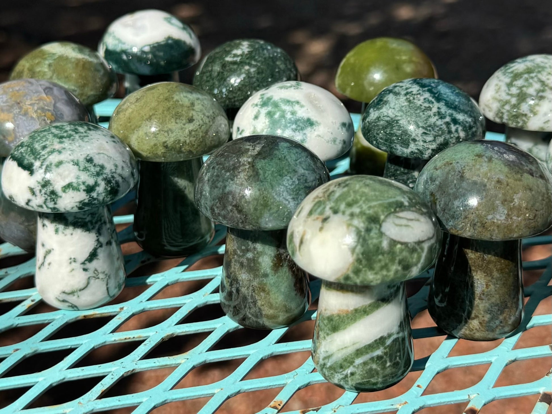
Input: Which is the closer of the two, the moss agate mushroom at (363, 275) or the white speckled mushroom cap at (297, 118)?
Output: moss agate mushroom
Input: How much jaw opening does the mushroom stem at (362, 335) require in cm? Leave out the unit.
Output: 2.7
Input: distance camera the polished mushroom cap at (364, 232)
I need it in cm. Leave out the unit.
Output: 24.3
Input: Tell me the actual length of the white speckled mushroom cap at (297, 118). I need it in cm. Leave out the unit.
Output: 3.5
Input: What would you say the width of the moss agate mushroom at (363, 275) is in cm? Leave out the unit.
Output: 3.5
